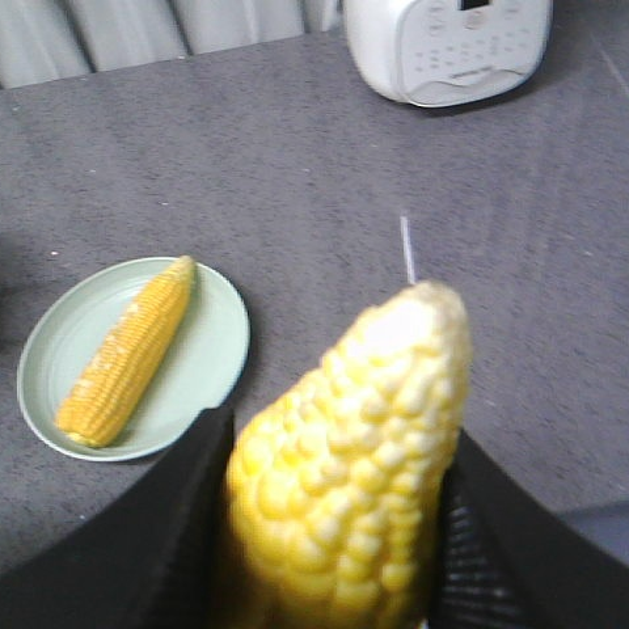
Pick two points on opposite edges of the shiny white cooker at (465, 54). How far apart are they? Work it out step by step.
Actual size ≈ 19.8 cm
Edges: (351, 54), (544, 54)
Apparent size = 544 - 351 = 193 px
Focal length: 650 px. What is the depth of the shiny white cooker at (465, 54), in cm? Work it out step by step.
Depth = focal length * actual size / apparent size = 650 * 19.8 / 193 = 66.7 cm
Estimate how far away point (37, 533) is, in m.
0.48
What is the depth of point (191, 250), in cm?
62.4
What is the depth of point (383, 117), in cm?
70.8
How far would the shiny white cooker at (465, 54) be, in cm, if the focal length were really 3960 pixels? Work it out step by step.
Depth = focal length * actual size / apparent size = 3960 * 19.8 / 193 = 406.3 cm
